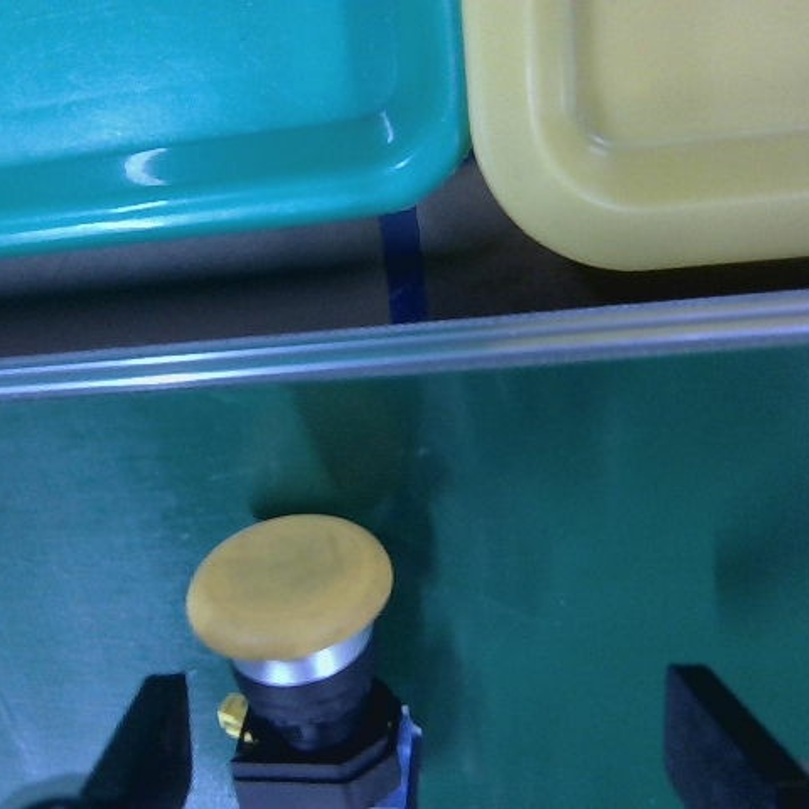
Input: Looking at the picture, what's the actual width of the yellow-capped button at column 295, row 582 in cm?
Output: 4
Input: Tell me the distance between the camera and the yellow-capped button at column 295, row 582. Answer in cm.
Output: 15
